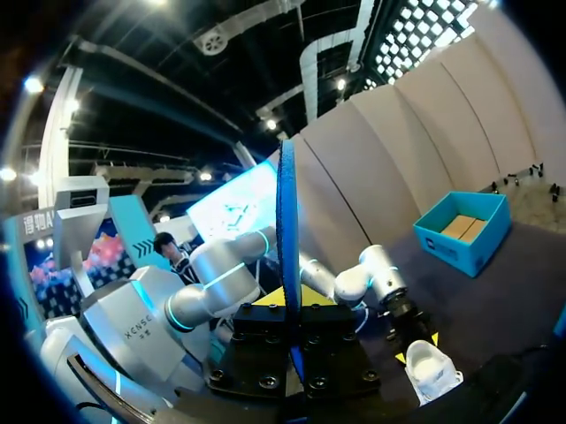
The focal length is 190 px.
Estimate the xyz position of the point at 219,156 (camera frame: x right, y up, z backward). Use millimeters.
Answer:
(-2042, 1642, -4562)

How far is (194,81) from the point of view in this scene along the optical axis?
88.08 inches

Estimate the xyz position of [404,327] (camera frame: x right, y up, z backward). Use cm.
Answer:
(28.0, -28.2, -35.6)

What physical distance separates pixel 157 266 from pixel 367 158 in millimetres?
2879

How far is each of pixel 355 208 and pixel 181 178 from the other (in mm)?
4212

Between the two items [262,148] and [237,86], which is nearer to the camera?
[237,86]

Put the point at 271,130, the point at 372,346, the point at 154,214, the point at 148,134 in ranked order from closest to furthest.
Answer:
the point at 372,346 < the point at 148,134 < the point at 154,214 < the point at 271,130

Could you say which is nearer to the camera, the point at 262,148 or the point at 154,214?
the point at 154,214

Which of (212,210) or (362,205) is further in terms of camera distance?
(362,205)

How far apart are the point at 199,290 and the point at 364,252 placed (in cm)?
49.6

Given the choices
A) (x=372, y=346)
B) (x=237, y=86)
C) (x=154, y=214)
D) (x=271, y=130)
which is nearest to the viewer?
(x=372, y=346)

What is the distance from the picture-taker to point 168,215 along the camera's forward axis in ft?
13.885

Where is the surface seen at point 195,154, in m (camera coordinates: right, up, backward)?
(-2.485, 1.571, -3.953)

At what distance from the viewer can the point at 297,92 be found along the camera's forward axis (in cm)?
409.5

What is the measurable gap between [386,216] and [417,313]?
1644 millimetres

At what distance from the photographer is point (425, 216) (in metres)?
0.713

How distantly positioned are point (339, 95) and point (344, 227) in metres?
4.693

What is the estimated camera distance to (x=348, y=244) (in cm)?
208.8

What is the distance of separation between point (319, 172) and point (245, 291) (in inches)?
68.71

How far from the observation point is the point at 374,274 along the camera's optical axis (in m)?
0.491

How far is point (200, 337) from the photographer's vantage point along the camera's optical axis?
1.502ft

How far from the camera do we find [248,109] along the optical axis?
3839mm

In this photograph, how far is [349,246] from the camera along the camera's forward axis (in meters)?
2.090
